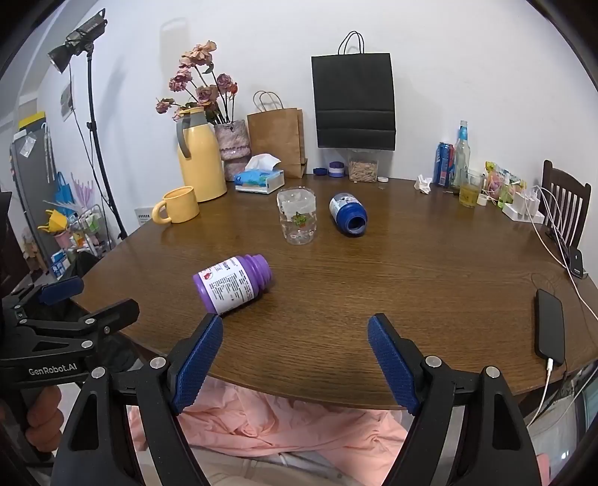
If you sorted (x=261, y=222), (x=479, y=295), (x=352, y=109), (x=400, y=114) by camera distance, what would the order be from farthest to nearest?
(x=400, y=114)
(x=352, y=109)
(x=261, y=222)
(x=479, y=295)

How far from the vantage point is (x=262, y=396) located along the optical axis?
0.888 ft

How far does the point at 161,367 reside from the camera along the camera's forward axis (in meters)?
0.067

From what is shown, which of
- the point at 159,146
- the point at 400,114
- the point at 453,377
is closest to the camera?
the point at 453,377

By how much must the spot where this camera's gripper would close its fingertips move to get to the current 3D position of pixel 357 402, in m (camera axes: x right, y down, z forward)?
(0.060, 0.111, 0.057)

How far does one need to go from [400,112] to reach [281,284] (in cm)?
73.2

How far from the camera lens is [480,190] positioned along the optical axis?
516mm

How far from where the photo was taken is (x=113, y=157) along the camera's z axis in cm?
105.3

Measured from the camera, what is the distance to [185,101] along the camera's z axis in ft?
2.577

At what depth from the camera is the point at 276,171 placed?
2.261ft

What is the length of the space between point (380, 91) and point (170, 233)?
0.711 metres

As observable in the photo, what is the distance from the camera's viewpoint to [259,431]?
0.253 meters

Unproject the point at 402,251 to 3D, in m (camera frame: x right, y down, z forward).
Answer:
(0.196, -0.003, 0.390)

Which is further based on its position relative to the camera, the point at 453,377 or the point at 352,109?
the point at 352,109

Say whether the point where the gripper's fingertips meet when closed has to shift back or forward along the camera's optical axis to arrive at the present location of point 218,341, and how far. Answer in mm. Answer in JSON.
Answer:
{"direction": "back", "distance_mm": 24}

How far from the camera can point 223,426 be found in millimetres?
262

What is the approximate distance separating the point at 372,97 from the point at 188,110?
1.806 ft

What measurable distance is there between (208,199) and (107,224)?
150.2cm

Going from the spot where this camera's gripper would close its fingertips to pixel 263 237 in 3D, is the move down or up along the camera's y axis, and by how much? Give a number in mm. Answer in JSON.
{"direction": "up", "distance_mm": 67}

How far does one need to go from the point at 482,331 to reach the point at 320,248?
0.308m

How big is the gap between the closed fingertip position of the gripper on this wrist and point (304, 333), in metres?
0.151

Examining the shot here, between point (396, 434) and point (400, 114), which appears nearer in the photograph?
point (396, 434)

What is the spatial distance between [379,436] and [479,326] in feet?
0.676

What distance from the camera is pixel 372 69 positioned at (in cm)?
48.7

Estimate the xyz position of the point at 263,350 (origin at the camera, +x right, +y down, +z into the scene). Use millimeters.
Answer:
(-38, 114, 250)

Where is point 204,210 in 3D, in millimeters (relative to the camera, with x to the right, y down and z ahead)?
(-265, -124, 626)

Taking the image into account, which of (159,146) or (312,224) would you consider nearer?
(312,224)
